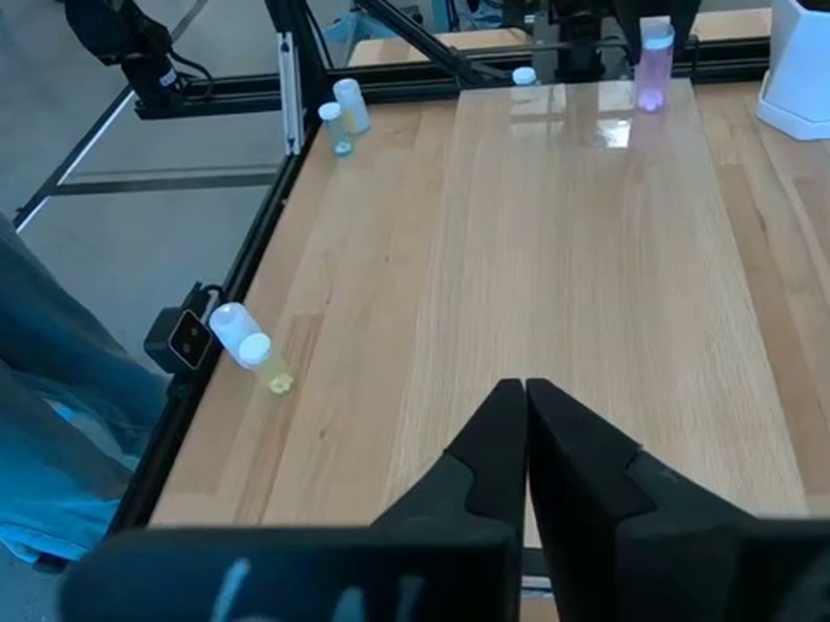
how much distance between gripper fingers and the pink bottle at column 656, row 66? 0.381m
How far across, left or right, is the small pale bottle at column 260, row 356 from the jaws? 0.190m left
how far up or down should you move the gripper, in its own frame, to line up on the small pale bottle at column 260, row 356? 0.141m down
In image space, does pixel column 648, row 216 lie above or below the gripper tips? above
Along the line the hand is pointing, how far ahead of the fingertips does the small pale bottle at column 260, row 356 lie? 0.317m
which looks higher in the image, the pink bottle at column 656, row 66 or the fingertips the pink bottle at column 656, row 66
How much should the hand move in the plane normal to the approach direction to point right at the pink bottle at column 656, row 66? 0.119m right, then 0.079m up
